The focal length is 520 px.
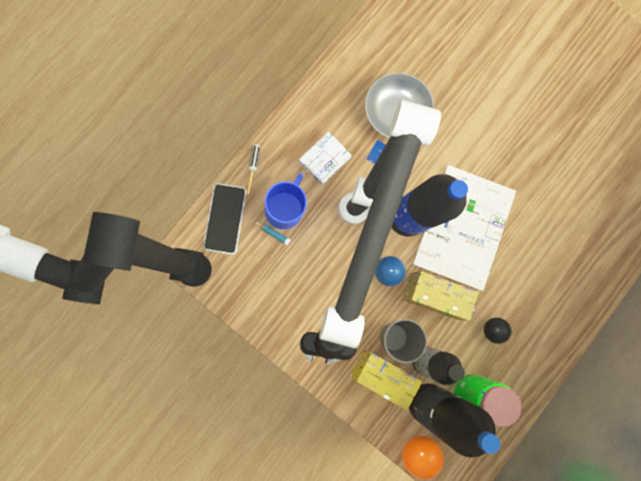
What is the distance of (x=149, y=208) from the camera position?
1.857 meters

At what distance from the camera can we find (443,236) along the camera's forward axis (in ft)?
3.879

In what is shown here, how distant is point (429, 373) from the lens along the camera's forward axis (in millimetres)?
1044

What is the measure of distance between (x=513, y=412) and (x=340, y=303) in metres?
0.469

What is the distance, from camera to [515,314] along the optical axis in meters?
1.194

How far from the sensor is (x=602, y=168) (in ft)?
4.120

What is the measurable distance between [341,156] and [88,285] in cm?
63.0

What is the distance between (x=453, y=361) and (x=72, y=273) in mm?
703

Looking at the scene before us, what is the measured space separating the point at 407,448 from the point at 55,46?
1834mm

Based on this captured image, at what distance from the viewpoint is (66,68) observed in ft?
6.164

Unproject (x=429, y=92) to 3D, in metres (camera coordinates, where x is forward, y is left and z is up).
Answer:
(1.188, -0.244, 0.334)

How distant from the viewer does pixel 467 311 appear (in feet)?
3.616

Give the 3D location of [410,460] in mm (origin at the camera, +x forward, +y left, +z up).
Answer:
(1069, -182, -447)

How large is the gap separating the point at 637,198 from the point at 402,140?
80.3cm

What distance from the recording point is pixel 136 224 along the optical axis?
2.006ft

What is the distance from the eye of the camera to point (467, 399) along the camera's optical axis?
1078 millimetres

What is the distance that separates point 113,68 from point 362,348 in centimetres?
145.2

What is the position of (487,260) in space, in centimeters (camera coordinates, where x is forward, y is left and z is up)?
(118.8, -37.2, -4.4)
